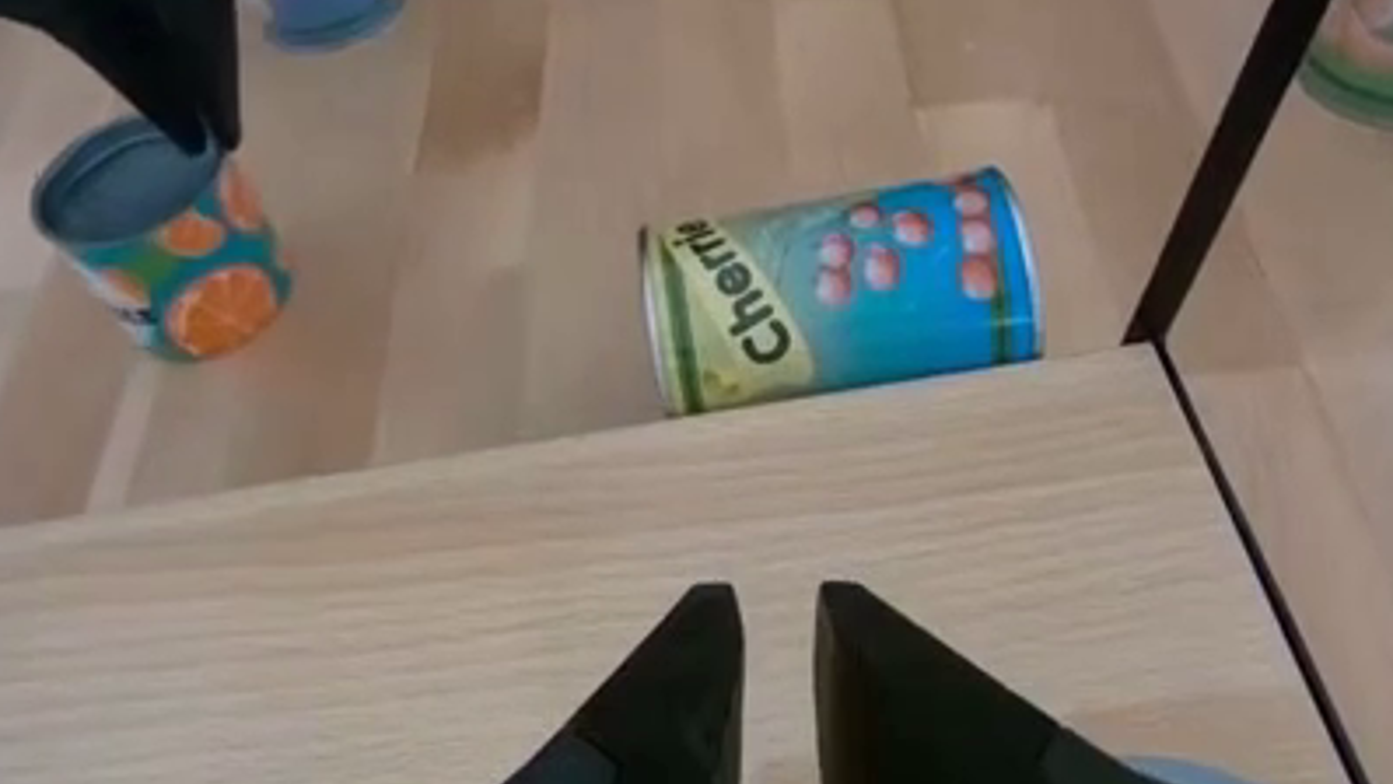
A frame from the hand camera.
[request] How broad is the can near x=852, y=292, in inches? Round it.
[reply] 2 in
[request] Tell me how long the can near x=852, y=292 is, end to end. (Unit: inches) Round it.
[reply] 4 in
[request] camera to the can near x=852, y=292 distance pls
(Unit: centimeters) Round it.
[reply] 29 cm
